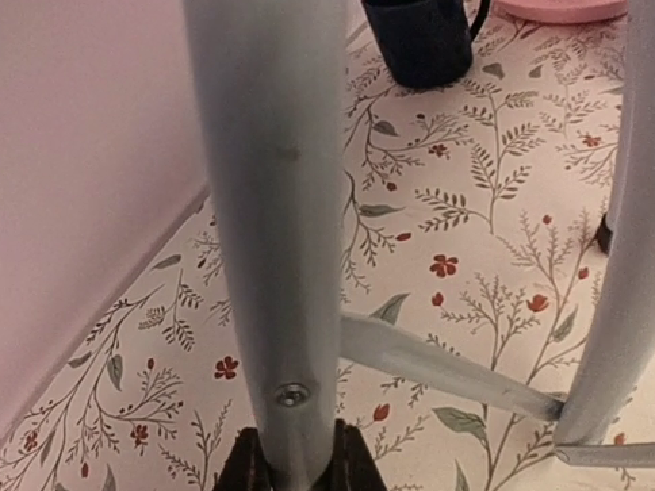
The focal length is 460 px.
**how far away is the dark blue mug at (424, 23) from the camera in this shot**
0.339 meters

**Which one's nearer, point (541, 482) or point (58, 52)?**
point (541, 482)

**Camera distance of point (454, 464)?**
0.187 meters

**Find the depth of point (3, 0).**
0.251 meters

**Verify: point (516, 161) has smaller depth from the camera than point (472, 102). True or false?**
true

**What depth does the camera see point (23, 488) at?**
0.247 meters

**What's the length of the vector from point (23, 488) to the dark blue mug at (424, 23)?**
0.469 meters

